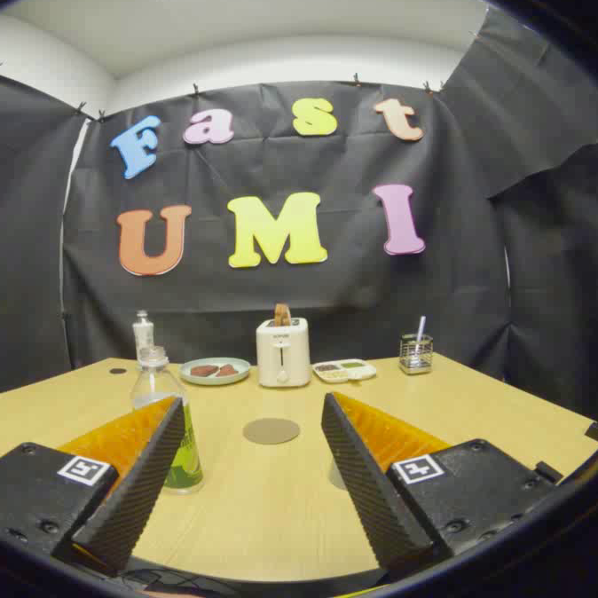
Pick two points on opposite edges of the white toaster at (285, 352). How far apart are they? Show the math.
True size ≈ 12.0 cm
Edge pixels: (257, 354), (309, 351)
Size in pixels = √((309 − 257)² + (354 − 351)²) = 52 px
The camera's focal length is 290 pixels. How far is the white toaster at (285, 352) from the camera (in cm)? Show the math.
Distance from the camera = focal length × true size / size in pixels = 290 × 12.0 / 52 = 66.9 cm
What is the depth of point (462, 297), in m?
0.857
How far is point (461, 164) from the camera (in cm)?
87.8
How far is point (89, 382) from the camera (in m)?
0.624
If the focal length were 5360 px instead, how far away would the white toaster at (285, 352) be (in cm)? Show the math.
Distance from the camera = focal length × true size / size in pixels = 5360 × 12.0 / 52 = 1236.9 cm
